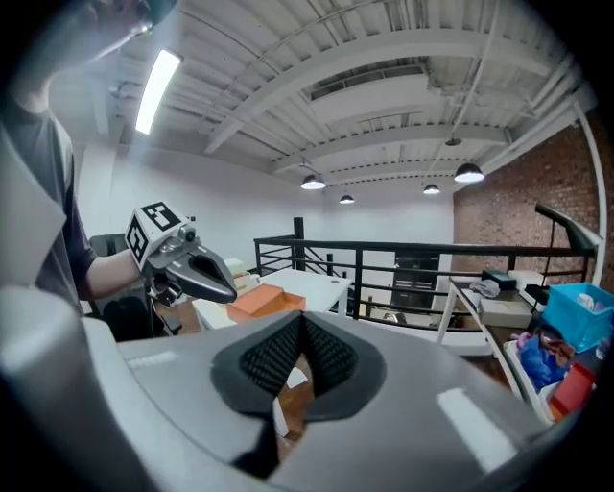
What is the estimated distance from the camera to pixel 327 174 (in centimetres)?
484.7

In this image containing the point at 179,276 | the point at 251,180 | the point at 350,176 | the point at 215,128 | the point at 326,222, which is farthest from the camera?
the point at 326,222

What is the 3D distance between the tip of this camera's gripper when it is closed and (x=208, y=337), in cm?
6.6

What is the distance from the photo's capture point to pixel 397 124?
6.699 feet

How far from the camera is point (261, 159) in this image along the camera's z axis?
3.452 m

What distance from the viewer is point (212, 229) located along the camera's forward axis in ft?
8.610

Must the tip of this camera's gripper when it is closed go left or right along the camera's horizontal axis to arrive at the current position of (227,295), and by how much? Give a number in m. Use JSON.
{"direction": "left", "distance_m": 0.096}

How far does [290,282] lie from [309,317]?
0.985m

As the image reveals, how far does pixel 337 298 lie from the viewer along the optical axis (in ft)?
2.608

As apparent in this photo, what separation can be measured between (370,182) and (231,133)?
15.952 ft

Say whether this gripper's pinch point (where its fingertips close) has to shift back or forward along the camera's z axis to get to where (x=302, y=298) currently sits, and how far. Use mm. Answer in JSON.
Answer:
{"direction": "forward", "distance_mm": 601}

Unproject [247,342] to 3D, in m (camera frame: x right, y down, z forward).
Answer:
(-0.027, 0.046, 0.057)

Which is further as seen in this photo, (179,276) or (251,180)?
(251,180)

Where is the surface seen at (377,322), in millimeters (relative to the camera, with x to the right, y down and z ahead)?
(799, 888, 1400)

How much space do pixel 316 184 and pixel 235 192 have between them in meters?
1.829

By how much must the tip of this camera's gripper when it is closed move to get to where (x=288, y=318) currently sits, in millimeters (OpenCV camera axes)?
(-6, 2, -9)

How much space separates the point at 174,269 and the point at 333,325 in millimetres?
198

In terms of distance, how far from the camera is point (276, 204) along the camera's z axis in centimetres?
405.4

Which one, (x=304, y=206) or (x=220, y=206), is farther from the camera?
(x=304, y=206)

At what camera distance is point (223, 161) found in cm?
266.8

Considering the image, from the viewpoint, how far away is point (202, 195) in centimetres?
241.0

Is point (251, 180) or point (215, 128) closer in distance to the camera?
point (215, 128)

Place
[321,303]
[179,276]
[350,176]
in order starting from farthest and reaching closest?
[350,176] → [321,303] → [179,276]

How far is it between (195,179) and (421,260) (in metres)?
6.443

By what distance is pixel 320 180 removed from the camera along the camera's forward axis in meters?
2.997

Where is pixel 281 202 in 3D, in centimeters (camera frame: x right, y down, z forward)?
(-72.5, -121.1, 420.4)

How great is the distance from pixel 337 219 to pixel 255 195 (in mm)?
3491
